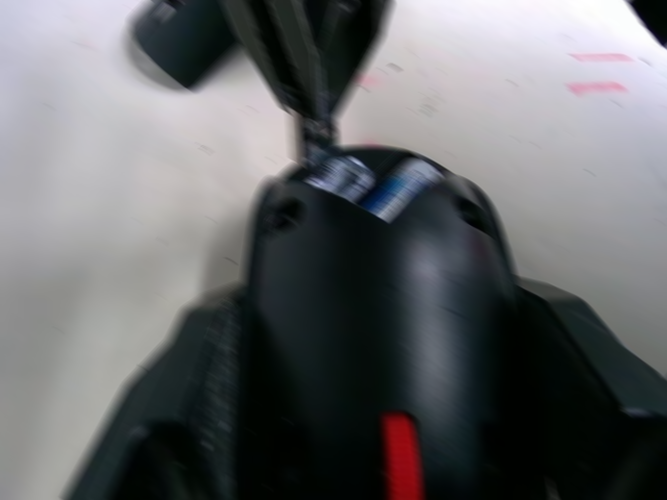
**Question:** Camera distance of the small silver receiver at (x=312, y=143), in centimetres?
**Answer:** About 10.0 cm.

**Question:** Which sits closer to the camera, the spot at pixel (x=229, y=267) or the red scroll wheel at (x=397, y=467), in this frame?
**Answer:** The red scroll wheel at (x=397, y=467).

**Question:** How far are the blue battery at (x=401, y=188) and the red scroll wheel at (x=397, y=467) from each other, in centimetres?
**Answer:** About 6.1 cm.

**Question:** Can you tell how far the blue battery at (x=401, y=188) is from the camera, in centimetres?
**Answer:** About 9.9 cm.

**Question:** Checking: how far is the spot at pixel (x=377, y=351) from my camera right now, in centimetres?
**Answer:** About 7.4 cm.

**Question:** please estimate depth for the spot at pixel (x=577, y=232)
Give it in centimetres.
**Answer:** About 11.6 cm.

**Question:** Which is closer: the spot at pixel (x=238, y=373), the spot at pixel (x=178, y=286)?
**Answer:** The spot at pixel (x=238, y=373).

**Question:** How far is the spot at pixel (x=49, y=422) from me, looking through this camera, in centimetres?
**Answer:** About 8.8 cm.

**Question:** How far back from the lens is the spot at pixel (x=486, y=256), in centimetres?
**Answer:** About 8.8 cm.

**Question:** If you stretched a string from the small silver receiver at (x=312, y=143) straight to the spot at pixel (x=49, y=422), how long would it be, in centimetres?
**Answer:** About 8.6 cm.

